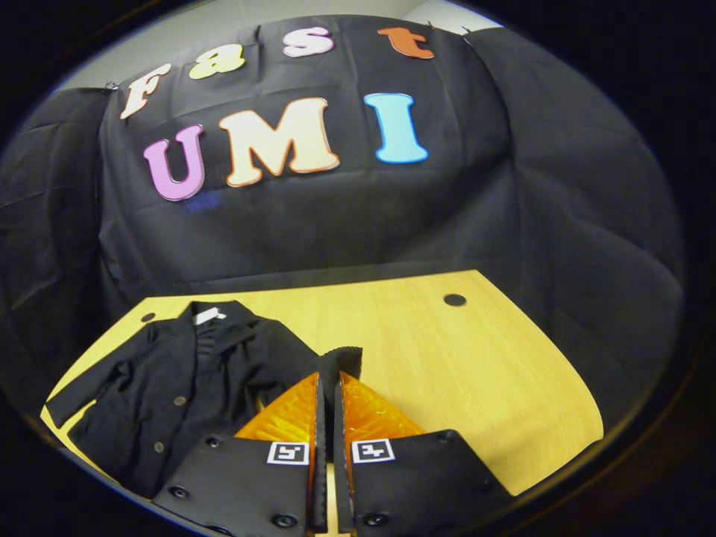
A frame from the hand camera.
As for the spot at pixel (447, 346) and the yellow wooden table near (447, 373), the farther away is the spot at pixel (447, 346).
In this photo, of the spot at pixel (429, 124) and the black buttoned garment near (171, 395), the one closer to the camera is the black buttoned garment near (171, 395).
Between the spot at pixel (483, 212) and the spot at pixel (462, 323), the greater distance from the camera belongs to the spot at pixel (483, 212).
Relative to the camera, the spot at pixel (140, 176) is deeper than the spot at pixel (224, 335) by 21.1 cm.
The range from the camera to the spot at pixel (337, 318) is 49.3 cm.
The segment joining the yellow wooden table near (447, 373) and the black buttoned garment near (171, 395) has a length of 44.6 cm.
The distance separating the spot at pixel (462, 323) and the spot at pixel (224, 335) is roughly 46.7 cm.
